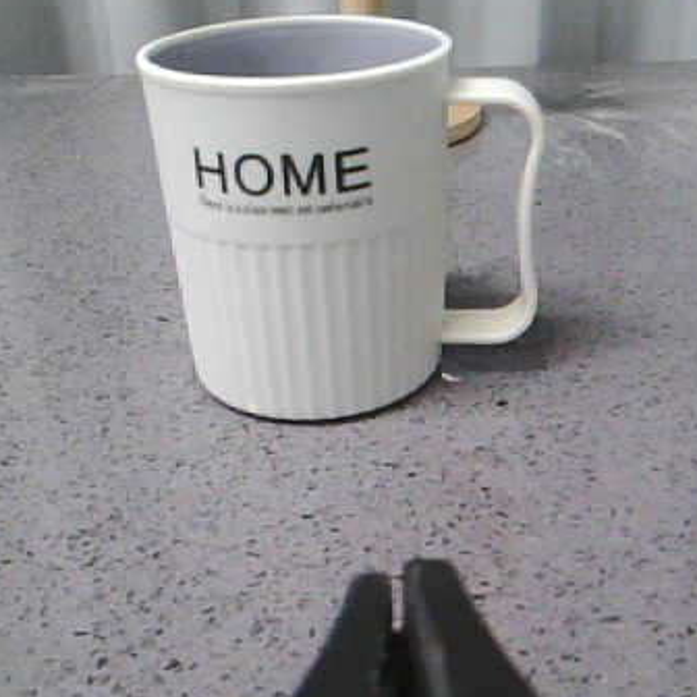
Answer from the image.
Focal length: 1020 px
Along the gripper's pointing direction, the cup lies ahead of the fingertips by 15.6 centimetres.
From the hand's current position, the cup is to the left.
